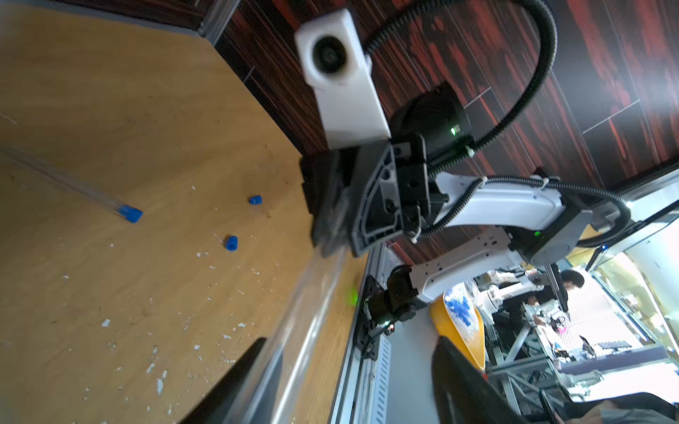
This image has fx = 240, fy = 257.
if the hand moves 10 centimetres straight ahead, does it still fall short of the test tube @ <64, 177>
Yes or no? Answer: yes
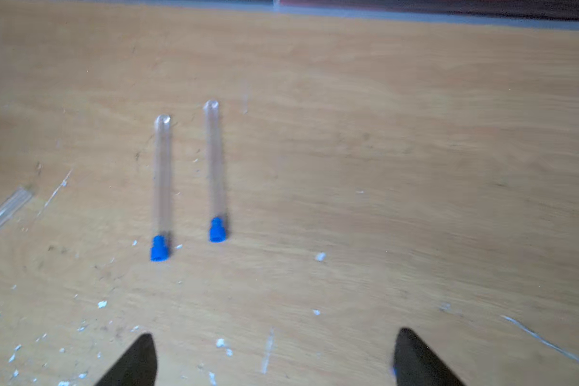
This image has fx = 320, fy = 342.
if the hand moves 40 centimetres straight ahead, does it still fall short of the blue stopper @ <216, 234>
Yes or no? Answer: no
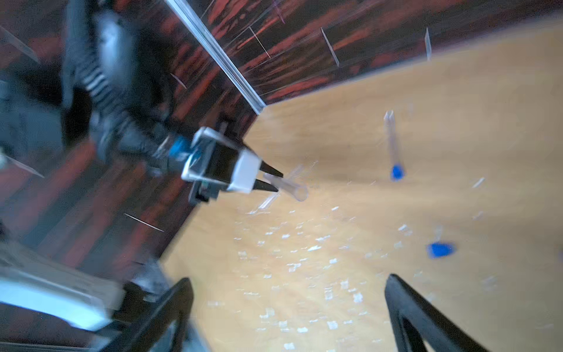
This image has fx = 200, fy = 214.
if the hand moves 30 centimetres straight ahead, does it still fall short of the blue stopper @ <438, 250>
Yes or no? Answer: no
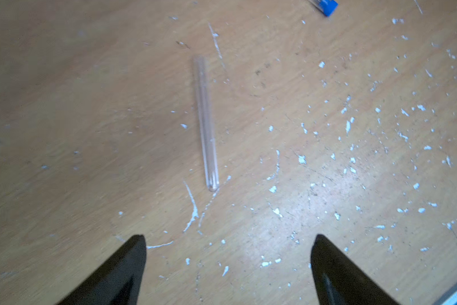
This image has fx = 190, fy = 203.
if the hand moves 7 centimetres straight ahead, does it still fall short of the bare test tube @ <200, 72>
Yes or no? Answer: yes
